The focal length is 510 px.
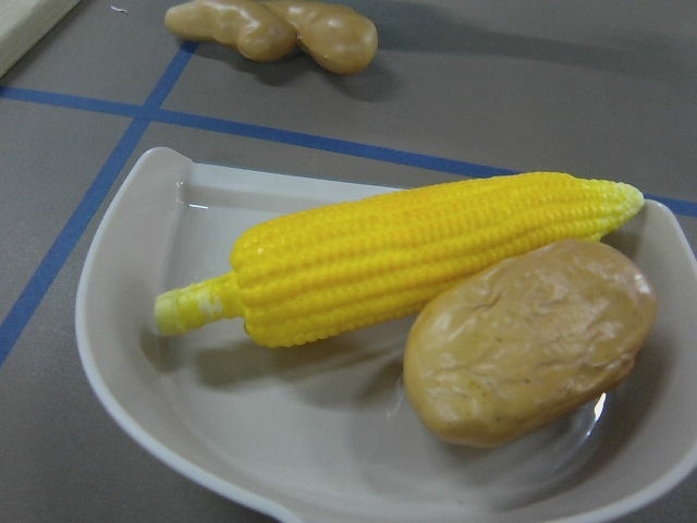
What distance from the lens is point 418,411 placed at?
16.2 cm

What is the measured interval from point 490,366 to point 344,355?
0.230 feet

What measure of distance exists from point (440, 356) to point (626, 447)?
0.271 ft

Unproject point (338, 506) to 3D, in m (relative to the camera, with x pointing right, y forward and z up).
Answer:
(-0.004, 0.176, -0.084)

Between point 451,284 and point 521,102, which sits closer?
point 451,284

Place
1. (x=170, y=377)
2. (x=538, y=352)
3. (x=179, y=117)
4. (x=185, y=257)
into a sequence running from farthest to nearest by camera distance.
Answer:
(x=179, y=117) → (x=185, y=257) → (x=170, y=377) → (x=538, y=352)

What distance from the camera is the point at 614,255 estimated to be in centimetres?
17.3

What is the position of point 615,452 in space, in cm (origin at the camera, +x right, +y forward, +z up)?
(9.6, 18.2, -6.8)

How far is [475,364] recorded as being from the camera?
15.7cm

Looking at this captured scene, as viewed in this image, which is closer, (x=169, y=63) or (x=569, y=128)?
(x=569, y=128)

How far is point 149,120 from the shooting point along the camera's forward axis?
0.929 feet

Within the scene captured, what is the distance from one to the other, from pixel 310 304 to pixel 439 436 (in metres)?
0.060

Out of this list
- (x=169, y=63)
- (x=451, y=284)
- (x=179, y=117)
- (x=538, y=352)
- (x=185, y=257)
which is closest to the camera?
(x=538, y=352)

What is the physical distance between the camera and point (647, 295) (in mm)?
167

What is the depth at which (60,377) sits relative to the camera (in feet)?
0.662

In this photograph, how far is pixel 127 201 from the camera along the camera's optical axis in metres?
0.228

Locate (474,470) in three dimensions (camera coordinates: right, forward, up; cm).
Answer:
(4.6, 18.6, -7.5)

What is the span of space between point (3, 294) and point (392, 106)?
21.9cm

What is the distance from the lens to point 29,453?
0.186 metres

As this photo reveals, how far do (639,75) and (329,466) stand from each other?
301 millimetres

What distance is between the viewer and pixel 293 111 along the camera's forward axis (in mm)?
291

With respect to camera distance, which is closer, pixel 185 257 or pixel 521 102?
pixel 185 257

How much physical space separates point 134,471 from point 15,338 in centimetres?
8.0
